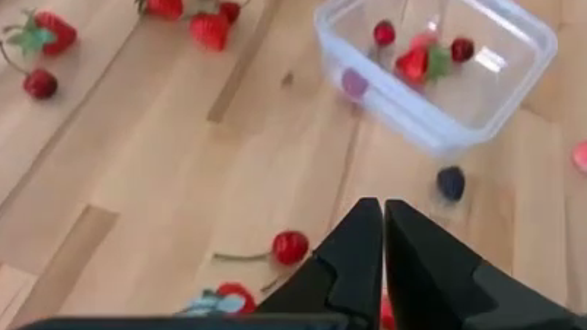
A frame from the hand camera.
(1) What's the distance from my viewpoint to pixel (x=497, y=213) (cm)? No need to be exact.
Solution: around 35cm
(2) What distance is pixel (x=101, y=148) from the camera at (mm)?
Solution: around 349mm
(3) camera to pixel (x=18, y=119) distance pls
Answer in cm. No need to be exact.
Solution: around 35cm
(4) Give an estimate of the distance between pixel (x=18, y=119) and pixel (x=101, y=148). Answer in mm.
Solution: around 63mm
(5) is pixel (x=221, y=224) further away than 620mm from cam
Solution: no
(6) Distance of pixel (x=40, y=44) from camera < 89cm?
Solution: yes
